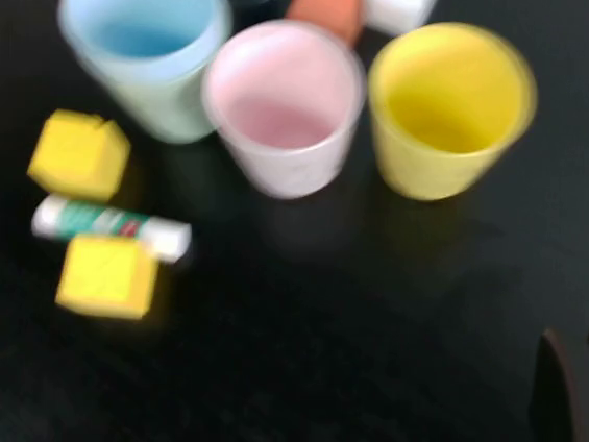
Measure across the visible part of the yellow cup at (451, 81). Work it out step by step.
Physical size ≈ 9.4 cm
Edges: (445, 22), (462, 189)
Size in pixels = √((462 − 445)² + (189 − 22)²) = 168 px
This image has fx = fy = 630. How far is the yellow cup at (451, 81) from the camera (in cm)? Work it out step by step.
Distance = focal length × physical size ÷ size in pixels = 630 × 9.4 ÷ 168 = 35.2 cm
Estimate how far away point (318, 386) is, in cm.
34.3
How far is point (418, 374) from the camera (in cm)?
34.5
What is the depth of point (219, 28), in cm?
31.9
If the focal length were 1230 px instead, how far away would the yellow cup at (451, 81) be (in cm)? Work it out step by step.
Distance = focal length × physical size ÷ size in pixels = 1230 × 9.4 ÷ 168 = 68.8 cm
